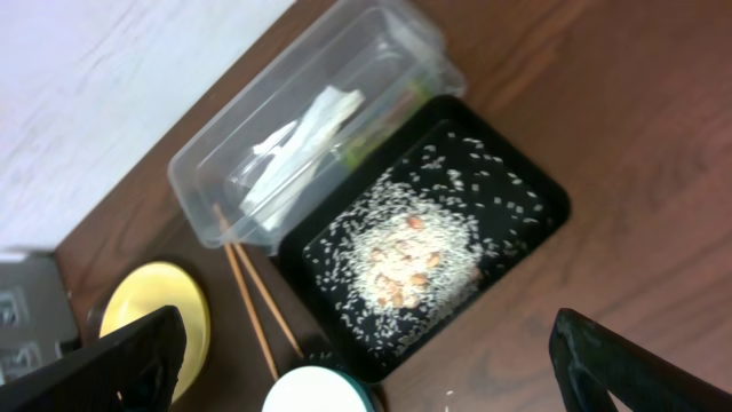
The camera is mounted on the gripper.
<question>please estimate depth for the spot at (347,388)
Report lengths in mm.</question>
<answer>It's about 359 mm away.</answer>
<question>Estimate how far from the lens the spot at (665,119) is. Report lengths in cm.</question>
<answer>Around 35.5 cm.</answer>
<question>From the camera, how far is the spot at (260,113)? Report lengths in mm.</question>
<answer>The camera is 497 mm from the spot at (260,113).</answer>
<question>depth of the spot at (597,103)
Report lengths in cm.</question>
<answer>Around 37.9 cm.</answer>
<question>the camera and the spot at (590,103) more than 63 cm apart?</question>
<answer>nope</answer>
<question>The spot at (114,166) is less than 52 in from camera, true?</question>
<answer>yep</answer>
